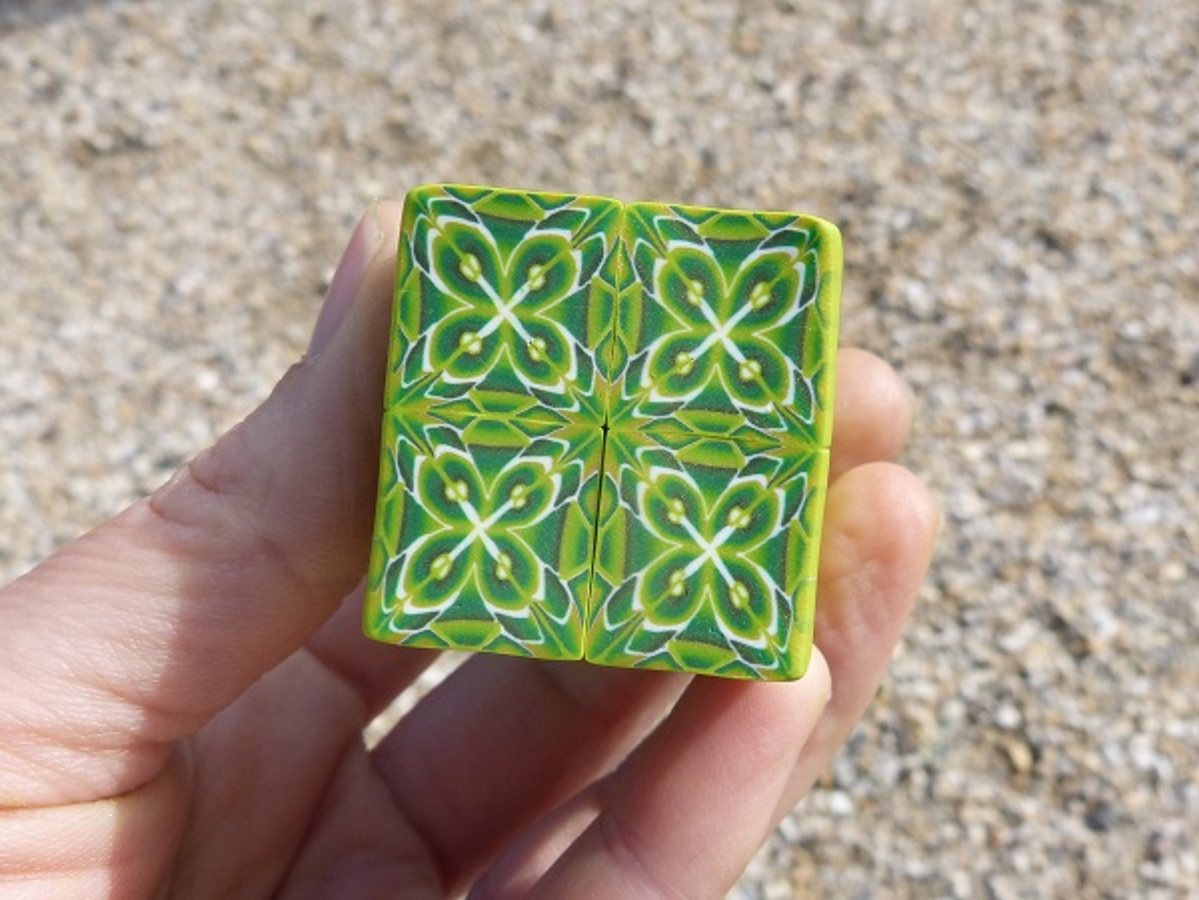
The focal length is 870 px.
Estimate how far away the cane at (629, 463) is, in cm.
10.5
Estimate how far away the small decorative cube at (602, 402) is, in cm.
10.5
